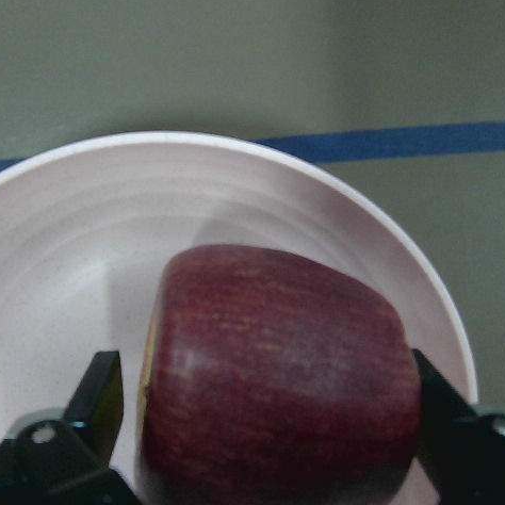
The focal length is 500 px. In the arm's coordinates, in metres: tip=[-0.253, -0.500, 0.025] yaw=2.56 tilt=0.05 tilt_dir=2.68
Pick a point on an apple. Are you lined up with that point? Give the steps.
Apple: at (281, 381)
Where the gripper would land: (256, 368)
Gap right in the image ≈ 0.000 m
Gap up in the image ≈ 0.022 m (measured parallel to the ground, though from here the point appears below the landing spot)
Image right, in the arm's axes = (cos(yaw), sin(yaw)) = (cos(2.56), sin(2.56)) = (-0.836, 0.549)
Image up, in the arm's axes = (-sin(yaw), cos(yaw)) = (-0.549, -0.836)
Move = gap right × image right + gap up × image up = 0.000 × (-0.836, 0.549) + 0.022 × (-0.549, -0.836) = (-0.012, -0.018) m
Goal = tip + move = (-0.253, -0.500) + (-0.012, -0.018) = (-0.265, -0.518) m
Length of the move = √((-0.012)² + (-0.018)²) = 0.022 m
Lined up (within 0.02 m)? 0.022 ≥ 0.02, so no
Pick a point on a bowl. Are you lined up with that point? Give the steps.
Bowl: at (33, 276)
Where the gripper would land: (256, 368)
Gap right in the image ≈ -0.074 m
Gap up in the image ≈ 0.028 m
Image right, in the arm's axes = (cos(yaw), sin(yaw)) = (cos(2.56), sin(2.56)) = (-0.836, 0.549)
Image up, in the arm's axes = (-sin(yaw), cos(yaw)) = (-0.549, -0.836)
Move = gap right × image right + gap up × image up = -0.074 × (-0.836, 0.549) + 0.028 × (-0.549, -0.836) = (0.046, -0.064) m
Goal = tip + move = (-0.253, -0.500) + (0.046, -0.064) = (-0.207, -0.564) m
Length of the move = √(0.046² + (-0.064)²) = 0.079 m
Lined up (within 0.02 m)? 0.079 ≥ 0.02, so no
